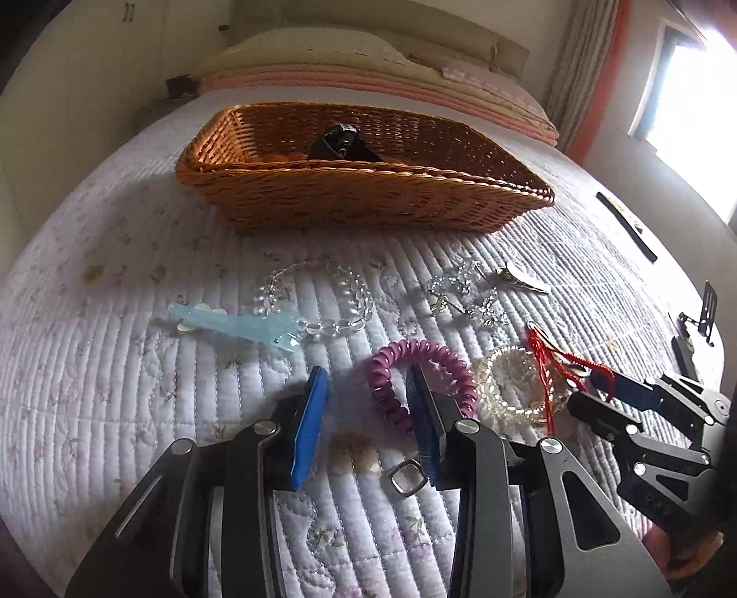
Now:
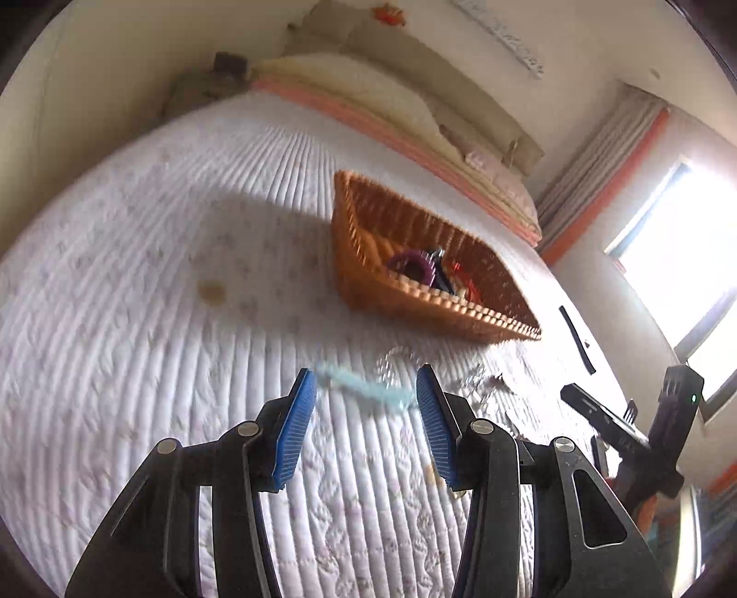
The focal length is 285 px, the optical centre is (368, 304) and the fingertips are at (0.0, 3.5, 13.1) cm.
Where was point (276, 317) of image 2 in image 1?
[141, 273]
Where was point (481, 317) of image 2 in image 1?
[424, 179]
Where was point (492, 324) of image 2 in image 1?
[450, 187]
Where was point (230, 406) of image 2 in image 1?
[85, 376]
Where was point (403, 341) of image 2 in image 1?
[319, 252]
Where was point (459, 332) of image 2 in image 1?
[415, 222]
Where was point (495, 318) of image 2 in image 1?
[453, 178]
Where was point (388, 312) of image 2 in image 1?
[288, 222]
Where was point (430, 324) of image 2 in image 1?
[361, 221]
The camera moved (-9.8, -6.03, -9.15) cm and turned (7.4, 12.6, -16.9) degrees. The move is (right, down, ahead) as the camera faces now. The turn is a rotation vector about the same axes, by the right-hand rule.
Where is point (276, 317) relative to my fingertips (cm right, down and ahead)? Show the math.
In image 1: (141, 273)
Lens distortion: too large to triangulate
Estimated depth ≈ 20.5 cm
Right of the camera ≈ -6.9 cm
Down from the camera ≈ 0.9 cm
Offset = (right, down, depth) − fingertips = (-6.9, 0.9, 20.5) − (0.0, 3.5, 13.1) = (-6.9, -2.6, 7.4) cm
Would closing now pinch that exact spot? no
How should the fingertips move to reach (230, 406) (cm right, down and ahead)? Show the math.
In image 1: (85, 376)
Lens distortion: too large to triangulate
Estimated depth ≈ 14.3 cm
Right of the camera ≈ -8.0 cm
Down from the camera ≈ 5.9 cm
Offset = (right, down, depth) − fingertips = (-8.0, 5.9, 14.3) − (0.0, 3.5, 13.1) = (-8.0, 2.4, 1.2) cm
Would closing now pinch that exact spot? no
